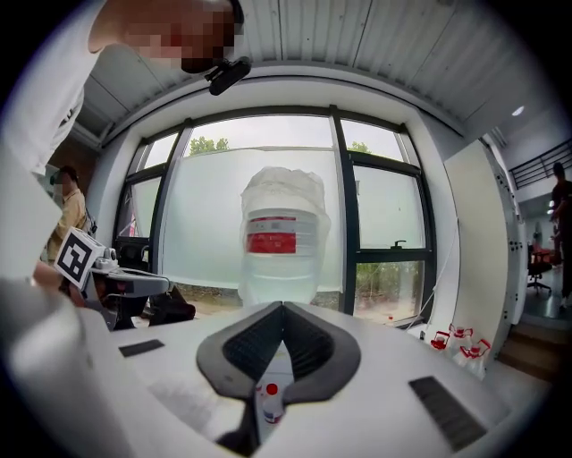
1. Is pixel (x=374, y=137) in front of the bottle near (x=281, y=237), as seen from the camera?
No.
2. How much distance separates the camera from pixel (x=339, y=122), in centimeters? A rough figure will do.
102 cm.
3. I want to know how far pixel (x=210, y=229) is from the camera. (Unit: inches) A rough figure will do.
40 in.
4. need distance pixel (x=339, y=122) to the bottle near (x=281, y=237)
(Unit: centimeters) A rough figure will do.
135 cm.
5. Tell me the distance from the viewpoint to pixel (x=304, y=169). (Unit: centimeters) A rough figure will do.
105 cm.
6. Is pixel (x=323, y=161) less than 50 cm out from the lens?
No.
